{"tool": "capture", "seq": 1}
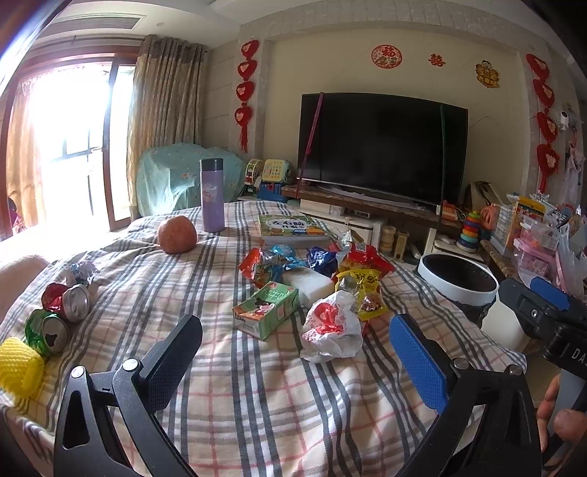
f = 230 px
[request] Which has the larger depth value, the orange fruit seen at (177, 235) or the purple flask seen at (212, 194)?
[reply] That's the purple flask.
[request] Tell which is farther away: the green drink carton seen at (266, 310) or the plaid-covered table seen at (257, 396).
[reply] The more distant is the green drink carton.
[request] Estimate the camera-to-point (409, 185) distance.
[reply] Looks like 52.6 inches.
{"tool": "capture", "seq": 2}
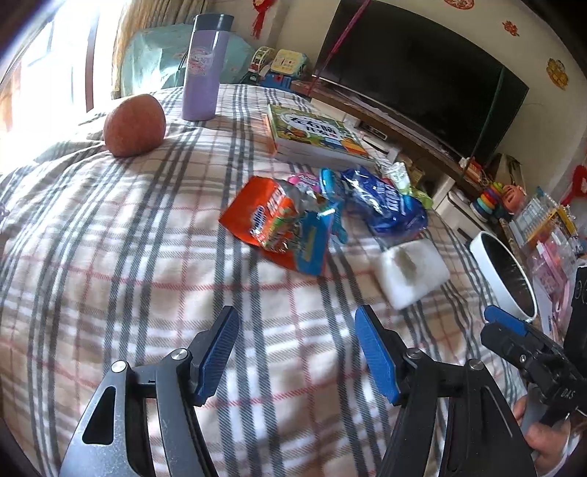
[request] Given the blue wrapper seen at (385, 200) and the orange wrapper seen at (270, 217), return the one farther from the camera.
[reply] Probably the blue wrapper.
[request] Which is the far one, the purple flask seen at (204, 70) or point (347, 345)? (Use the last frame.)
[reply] The purple flask seen at (204, 70), by depth.
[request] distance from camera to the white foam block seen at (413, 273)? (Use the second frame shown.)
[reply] The depth is 6.9 inches.
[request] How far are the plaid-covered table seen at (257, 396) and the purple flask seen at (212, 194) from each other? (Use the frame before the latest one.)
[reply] Straight line: 18.7 inches.
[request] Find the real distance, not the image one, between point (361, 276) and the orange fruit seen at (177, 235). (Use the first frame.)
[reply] roughly 14.6 inches
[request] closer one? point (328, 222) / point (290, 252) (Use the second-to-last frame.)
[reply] Point (290, 252) is closer.
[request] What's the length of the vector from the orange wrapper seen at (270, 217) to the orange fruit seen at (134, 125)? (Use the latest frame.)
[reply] The distance is about 8.7 inches.
